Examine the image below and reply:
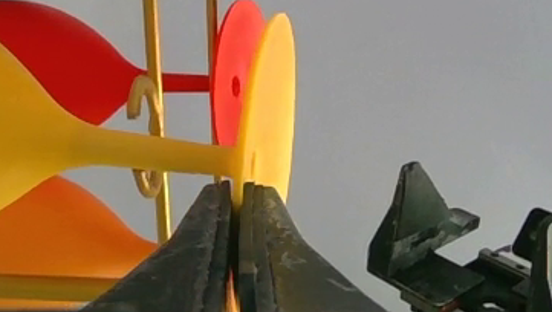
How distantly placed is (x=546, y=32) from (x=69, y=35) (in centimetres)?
55.6

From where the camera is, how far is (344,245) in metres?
0.84

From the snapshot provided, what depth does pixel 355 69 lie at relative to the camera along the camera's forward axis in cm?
73.7

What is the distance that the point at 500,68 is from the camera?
2.366 ft

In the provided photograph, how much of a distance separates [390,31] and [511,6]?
127 millimetres

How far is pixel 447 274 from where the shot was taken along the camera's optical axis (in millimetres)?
438

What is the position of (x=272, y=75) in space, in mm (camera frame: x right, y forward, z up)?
(-1, 158, 19)

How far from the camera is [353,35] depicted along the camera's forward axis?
2.361 feet

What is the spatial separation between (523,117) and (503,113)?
22 mm

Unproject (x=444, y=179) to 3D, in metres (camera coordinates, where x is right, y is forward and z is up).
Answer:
(0.198, 0.789, -0.027)

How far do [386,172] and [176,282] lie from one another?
2.354 feet

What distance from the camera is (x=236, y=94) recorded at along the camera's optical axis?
11.34 inches

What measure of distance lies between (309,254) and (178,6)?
26.04 inches

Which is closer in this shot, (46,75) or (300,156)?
(46,75)

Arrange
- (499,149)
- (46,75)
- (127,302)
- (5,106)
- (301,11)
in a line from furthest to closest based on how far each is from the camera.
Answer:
(499,149) > (301,11) > (46,75) > (5,106) > (127,302)

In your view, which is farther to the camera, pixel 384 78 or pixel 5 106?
pixel 384 78

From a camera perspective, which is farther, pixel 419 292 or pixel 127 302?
pixel 419 292

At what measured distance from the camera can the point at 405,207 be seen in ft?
1.36

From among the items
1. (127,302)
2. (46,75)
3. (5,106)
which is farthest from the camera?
(46,75)

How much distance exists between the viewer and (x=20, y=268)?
291 mm

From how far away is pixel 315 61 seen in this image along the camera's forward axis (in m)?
0.74

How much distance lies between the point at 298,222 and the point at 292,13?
0.27 meters

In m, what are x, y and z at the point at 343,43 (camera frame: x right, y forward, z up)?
(0.074, 0.725, 0.125)
